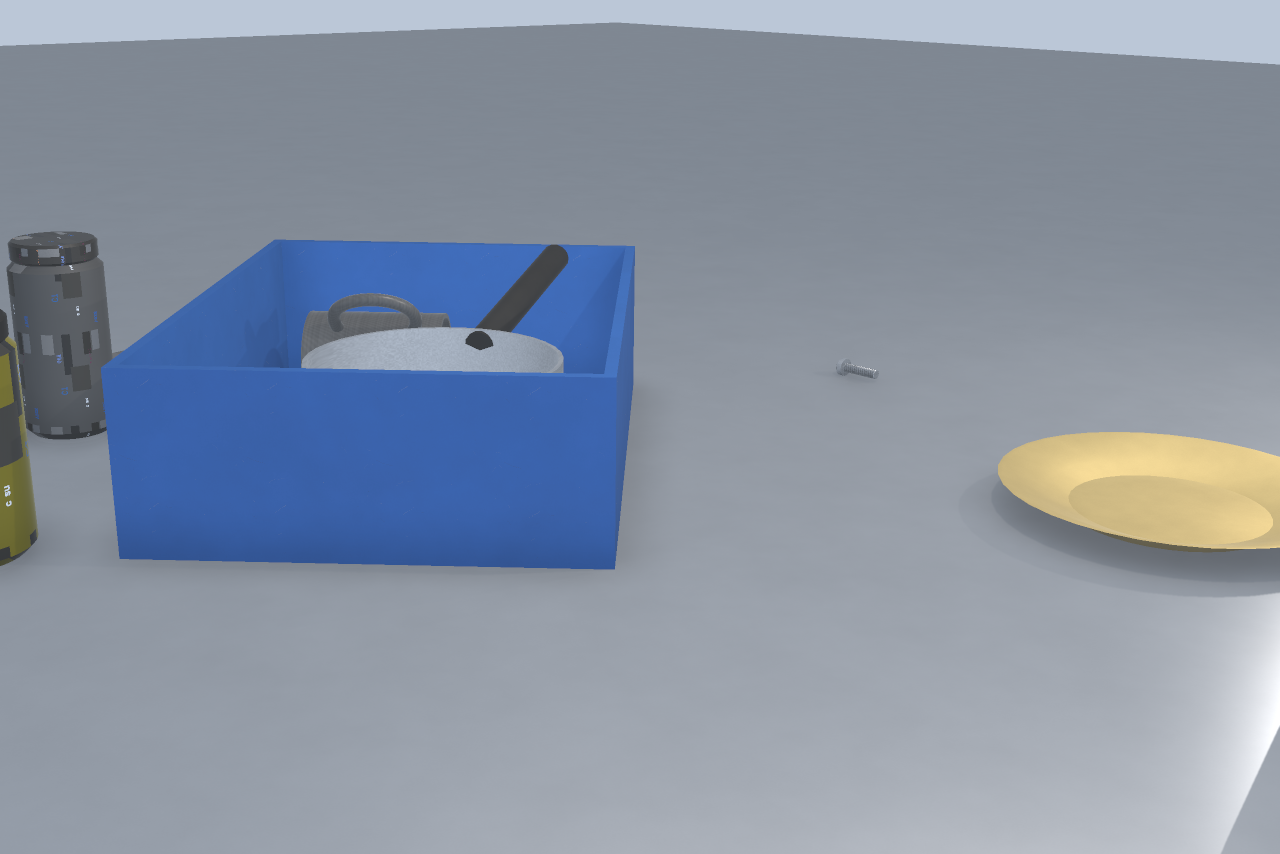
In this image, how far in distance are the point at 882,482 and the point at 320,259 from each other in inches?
20.01

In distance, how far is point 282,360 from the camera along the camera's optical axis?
1.267m

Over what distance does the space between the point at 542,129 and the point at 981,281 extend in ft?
4.947

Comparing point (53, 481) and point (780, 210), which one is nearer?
point (53, 481)

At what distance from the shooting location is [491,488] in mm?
899

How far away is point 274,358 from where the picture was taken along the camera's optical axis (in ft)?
4.072

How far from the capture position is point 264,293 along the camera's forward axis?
1.207 meters

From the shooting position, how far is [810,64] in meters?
4.774

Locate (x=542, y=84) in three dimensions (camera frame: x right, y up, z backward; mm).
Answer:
(-256, 899, -3986)

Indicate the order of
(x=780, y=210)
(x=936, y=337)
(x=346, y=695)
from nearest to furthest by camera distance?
(x=346, y=695) < (x=936, y=337) < (x=780, y=210)

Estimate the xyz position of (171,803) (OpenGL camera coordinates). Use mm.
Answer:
(-204, -164, -661)

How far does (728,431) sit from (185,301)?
26.74 inches

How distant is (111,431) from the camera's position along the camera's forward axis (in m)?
0.894

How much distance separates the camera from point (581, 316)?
126.9 cm

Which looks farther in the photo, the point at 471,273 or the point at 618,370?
the point at 471,273

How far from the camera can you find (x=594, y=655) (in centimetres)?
80.3

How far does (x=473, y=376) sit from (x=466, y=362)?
0.203 metres
